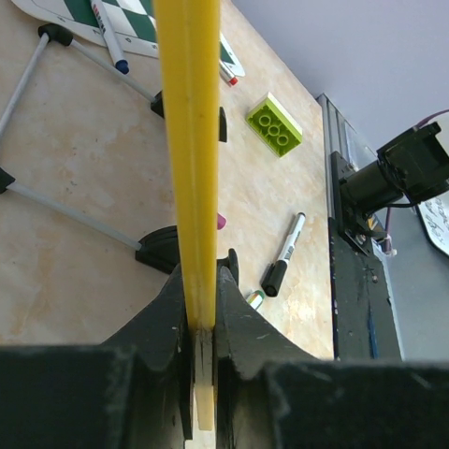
L/R of the marker @ [122, 69] w.r.t. gripper:
Left.
forward gap from the jaw tips along the gripper's axis to the marker @ [122, 69]:
22.6 centimeters.
